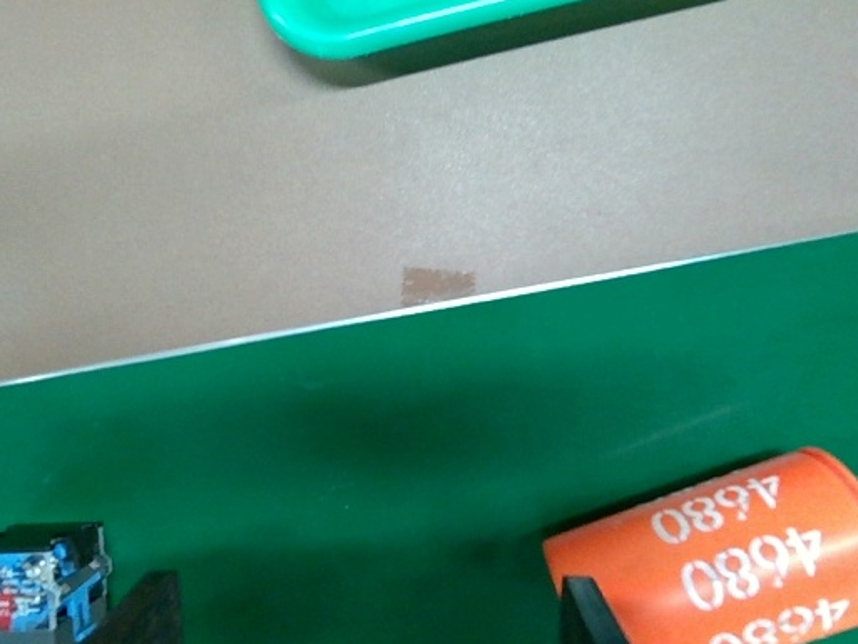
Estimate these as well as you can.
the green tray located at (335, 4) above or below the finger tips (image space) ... above
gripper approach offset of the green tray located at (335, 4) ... 0.108 metres
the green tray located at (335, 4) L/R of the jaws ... left
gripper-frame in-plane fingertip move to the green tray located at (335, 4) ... 0.021 metres to the left; 0.186 metres up
